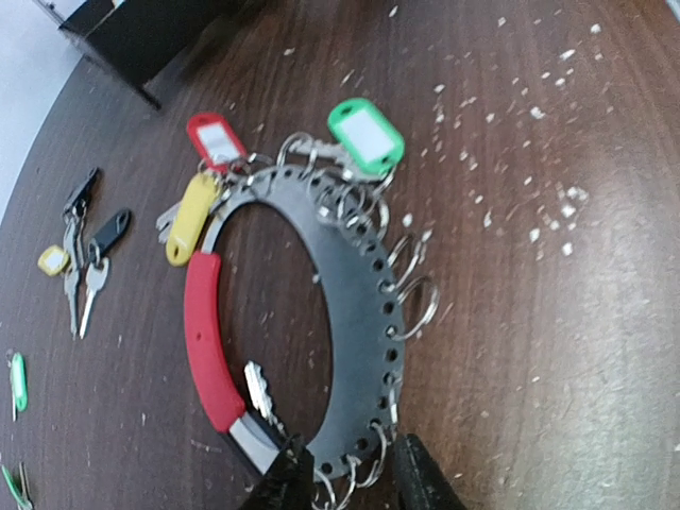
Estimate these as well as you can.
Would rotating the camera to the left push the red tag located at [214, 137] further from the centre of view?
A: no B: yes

A: no

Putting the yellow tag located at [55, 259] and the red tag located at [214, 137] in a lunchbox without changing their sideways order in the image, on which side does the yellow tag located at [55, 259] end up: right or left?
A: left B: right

A: left

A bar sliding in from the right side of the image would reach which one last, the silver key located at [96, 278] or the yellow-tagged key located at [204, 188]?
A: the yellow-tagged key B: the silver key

B: the silver key

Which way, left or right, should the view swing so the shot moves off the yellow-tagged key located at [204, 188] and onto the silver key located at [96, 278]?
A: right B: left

B: left

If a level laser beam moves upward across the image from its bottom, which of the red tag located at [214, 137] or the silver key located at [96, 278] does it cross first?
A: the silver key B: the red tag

A: the silver key

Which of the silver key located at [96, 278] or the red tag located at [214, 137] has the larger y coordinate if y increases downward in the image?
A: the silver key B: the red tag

A: the silver key

